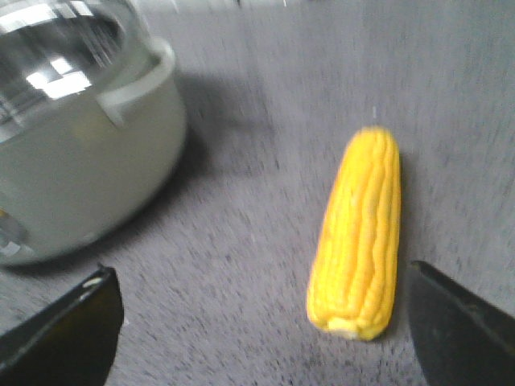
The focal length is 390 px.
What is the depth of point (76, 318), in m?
0.09
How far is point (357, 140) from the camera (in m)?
0.30
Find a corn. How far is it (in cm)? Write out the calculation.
Position in the image: (351, 289)
Edges: (322, 227), (399, 237)
Size in pixels = √((399 − 322)² + (237 − 227)²) = 78 px
True size ≈ 4.7 cm
Distance = focal length × true size ÷ size in pixels = 390 × 4.7 ÷ 78 = 23.5 cm
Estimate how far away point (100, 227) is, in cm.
31.1
